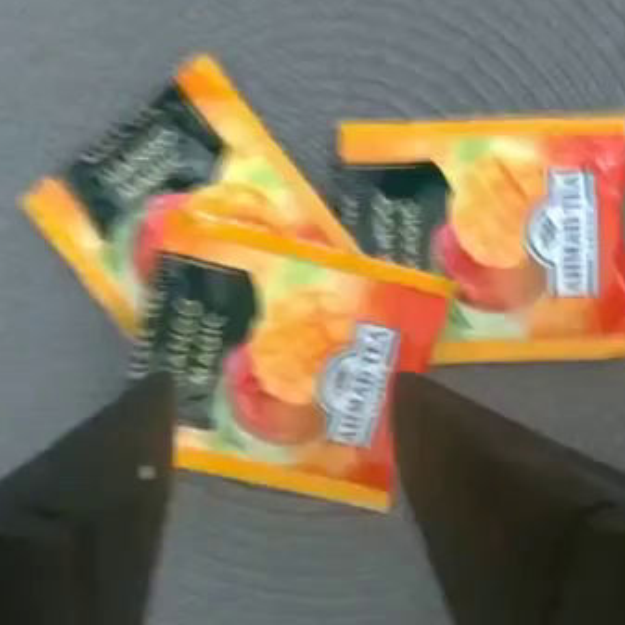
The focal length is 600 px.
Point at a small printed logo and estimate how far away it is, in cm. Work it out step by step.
Position in the image: (355, 381)
Edge pixels: (337, 442), (371, 325)
Span in the image = √((371 - 337)² + (442 - 325)²) = 122 px
Physical span ≈ 3.2 cm
Distance = focal length × physical span / span in the image = 600 × 3.2 / 122 = 15.7 cm
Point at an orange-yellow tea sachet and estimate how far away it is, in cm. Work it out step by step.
Position in the image: (483, 199)
Edge pixels: (357, 243), (624, 236)
Span in the image = √((624 - 357)² + (243 - 236)²) = 267 px
Physical span ≈ 7.0 cm
Distance = focal length × physical span / span in the image = 600 × 7.0 / 267 = 15.7 cm
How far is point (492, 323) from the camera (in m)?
0.158
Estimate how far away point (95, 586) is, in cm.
6.1
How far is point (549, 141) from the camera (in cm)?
16.0
